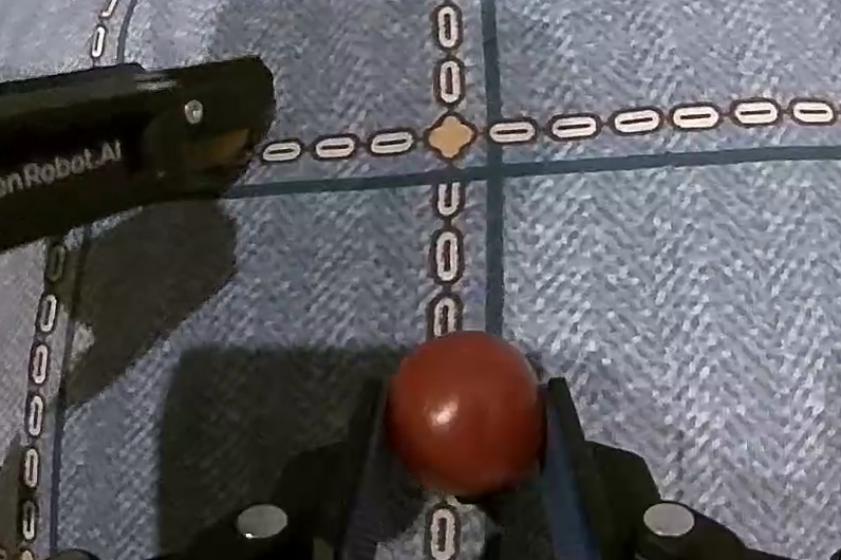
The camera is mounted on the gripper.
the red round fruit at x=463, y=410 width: 3 centimeters
